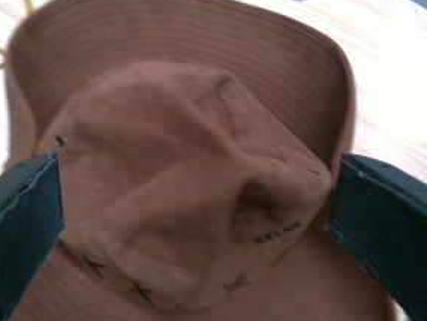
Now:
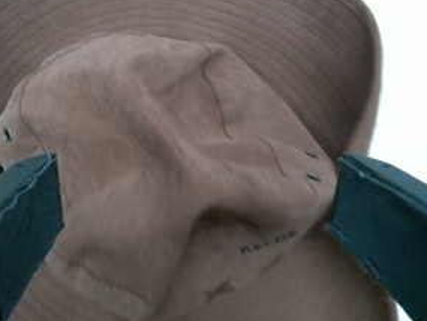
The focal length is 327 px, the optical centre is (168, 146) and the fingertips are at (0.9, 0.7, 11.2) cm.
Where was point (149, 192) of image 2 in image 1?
[195, 176]
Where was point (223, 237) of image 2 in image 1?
[245, 225]
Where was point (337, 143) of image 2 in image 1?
[323, 153]
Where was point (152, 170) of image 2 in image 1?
[197, 159]
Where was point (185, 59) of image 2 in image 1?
[207, 79]
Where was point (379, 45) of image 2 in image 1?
[351, 73]
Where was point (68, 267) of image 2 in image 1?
[122, 248]
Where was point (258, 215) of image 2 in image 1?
[281, 192]
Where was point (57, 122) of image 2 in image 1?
[111, 126]
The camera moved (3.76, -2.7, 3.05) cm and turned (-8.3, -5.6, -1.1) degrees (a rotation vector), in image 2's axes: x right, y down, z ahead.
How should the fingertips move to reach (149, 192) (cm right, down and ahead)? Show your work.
In image 1: (195, 176)
Lens distortion: small
Corrected for the turn = (195, 176) rotated by (8.3, 5.6, 1.1) degrees = (227, 129)
Parallax in x = 227 - 149 = 78 px
Pixels from centre = 227 - 168 = 59 px
Depth = (focal length * move right - pixels from centre * move ahead) / parallax = (327 * 3.76 - 59 * 3.05) / 78 = (1229.52 - 179.95) / 78 = 1049.57 / 78 = 13.5 cm
Right of the camera = (x - centre x) * depth / focal length = (149 - 168) * 13.5 / 327 = -0.8 cm
Down from the camera = (y - centre y) * depth / focal length = (192 - 146) * 13.5 / 327 = 1.9 cm
Offset = (right, down, depth) - fingertips = (-0.8, 1.9, 13.5) - (0.9, 0.7, 11.2) = (-1.7, 1.2, 2.3) cm
Between the fingers? no
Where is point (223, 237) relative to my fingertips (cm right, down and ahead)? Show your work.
In image 1: (245, 225)
Lens distortion: small
Corrected for the turn = (245, 225) rotated by (8.3, 5.6, 1.1) degrees = (276, 179)
Parallax in y = 179 - 237 = -58 px
Pixels from centre = 179 - 146 = 33 px
Depth = (focal length * move down - pixels from centre * move ahead) / parallax = (327 * (-2.7) - 33 * 3.05) / (-58) = (-882.9 - 100.65) / (-58) = -983.55 / (-58) = 17.0 cm
Right of the camera = (x - centre x) * depth / focal length = (223 - 168) * 17.0 / 327 = 2.9 cm
Down from the camera = (y - centre y) * depth / focal length = (237 - 146) * 17.0 / 327 = 4.7 cm
Offset = (right, down, depth) - fingertips = (2.9, 4.7, 17.0) - (0.9, 0.7, 11.2) = (2.0, 4.0, 5.8) cm
Between the fingers? no
